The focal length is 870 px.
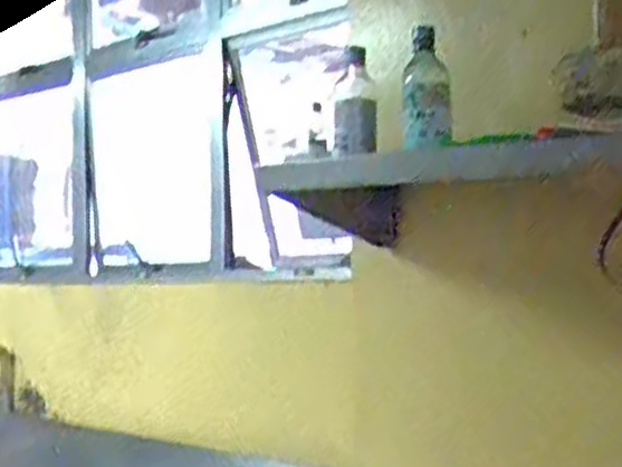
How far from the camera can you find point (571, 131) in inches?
46.39

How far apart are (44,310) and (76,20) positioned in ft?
2.531

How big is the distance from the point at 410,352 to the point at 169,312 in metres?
0.701

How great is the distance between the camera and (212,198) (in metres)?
2.018

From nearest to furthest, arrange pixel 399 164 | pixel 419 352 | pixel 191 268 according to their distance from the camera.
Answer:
pixel 399 164 < pixel 419 352 < pixel 191 268

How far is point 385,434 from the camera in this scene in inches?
69.10

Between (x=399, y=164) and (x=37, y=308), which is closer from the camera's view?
(x=399, y=164)

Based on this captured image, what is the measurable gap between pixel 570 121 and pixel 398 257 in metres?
0.402

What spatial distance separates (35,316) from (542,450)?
4.560 feet

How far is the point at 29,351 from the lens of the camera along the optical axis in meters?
2.304

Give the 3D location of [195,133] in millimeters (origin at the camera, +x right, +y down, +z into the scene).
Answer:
(-275, -239, 2076)

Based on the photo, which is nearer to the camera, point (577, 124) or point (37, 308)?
point (577, 124)

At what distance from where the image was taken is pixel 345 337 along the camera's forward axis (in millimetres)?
1723

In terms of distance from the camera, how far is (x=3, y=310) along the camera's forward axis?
235.3 cm

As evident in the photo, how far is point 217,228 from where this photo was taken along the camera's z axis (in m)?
2.037

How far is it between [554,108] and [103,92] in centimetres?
139.0

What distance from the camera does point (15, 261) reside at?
8.572ft

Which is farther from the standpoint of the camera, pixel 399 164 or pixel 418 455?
pixel 418 455

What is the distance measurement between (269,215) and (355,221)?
59.5 cm

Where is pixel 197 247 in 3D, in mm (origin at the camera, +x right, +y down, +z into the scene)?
(-271, 33, 2065)

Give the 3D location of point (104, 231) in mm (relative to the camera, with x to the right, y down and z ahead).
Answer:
(-543, -4, 2284)

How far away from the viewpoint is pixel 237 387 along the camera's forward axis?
2.009m

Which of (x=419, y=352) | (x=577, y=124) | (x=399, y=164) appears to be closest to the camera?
(x=577, y=124)
